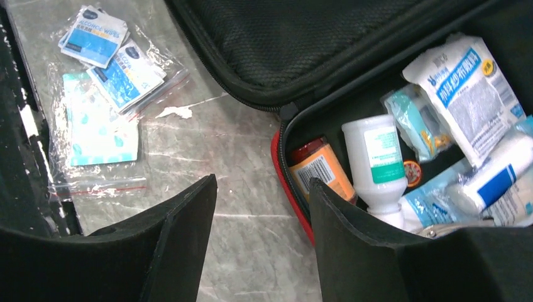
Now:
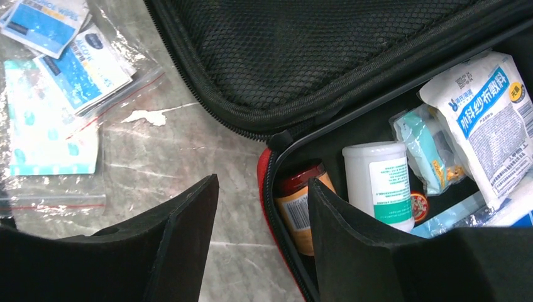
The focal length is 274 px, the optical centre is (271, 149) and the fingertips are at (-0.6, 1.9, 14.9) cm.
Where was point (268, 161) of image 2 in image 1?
[279, 134]
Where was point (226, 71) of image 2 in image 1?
[243, 61]
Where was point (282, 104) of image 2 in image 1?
[288, 82]
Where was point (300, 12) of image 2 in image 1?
[297, 14]
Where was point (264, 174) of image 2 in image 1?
[276, 147]
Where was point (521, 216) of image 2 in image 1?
[500, 170]
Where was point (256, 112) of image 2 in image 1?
[268, 89]
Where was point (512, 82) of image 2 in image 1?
[484, 60]
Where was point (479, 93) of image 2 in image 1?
[455, 70]
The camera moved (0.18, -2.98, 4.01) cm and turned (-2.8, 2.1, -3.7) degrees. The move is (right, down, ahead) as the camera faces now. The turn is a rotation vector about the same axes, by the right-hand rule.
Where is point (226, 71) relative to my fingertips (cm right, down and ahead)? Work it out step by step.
In image 1: (243, 61)
Lens distortion: small
Corrected for the turn = (243, 61) rotated by (2.8, -2.1, 3.7) degrees = (239, 44)
Parallax in y = 44 − 71 = -27 px
Pixels from centre = 44 − 149 = -105 px
Depth = (focal length × move down − pixels from centre × move ahead) ÷ parallax = (274 × (-2.98) − (-105) × 4.01) ÷ (-27) = (-816.52 − (-421.05)) ÷ (-27) = -395.47 ÷ (-27) = 14.6 cm
Right of the camera = (x − centre x) × depth ÷ focal length = (226 − 271) × 14.6 ÷ 274 = -2.4 cm
Down from the camera = (y − centre y) × depth ÷ focal length = (71 − 149) × 14.6 ÷ 274 = -4.2 cm
Offset = (right, down, depth) − fingertips = (-2.4, -4.2, 14.6) − (-0.6, 1.9, 14.9) = (-1.8, -6.1, -0.3) cm
Between the fingers? no
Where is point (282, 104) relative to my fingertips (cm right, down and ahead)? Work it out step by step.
In image 1: (288, 82)
Lens distortion: small
Corrected for the turn = (288, 82) rotated by (2.8, -2.1, 3.7) degrees = (283, 69)
Parallax in y = 69 − 104 = -35 px
Pixels from centre = 69 − 149 = -80 px
Depth = (focal length × move down − pixels from centre × move ahead) ÷ parallax = (274 × (-2.98) − (-80) × 4.01) ÷ (-35) = (-816.52 − (-320.8)) ÷ (-35) = -495.72 ÷ (-35) = 14.2 cm
Right of the camera = (x − centre x) × depth ÷ focal length = (282 − 271) × 14.2 ÷ 274 = 0.6 cm
Down from the camera = (y − centre y) × depth ÷ focal length = (104 − 149) × 14.2 ÷ 274 = -2.3 cm
Offset = (right, down, depth) − fingertips = (0.6, -2.3, 14.2) − (-0.6, 1.9, 14.9) = (1.2, -4.2, -0.7) cm
Between the fingers? no
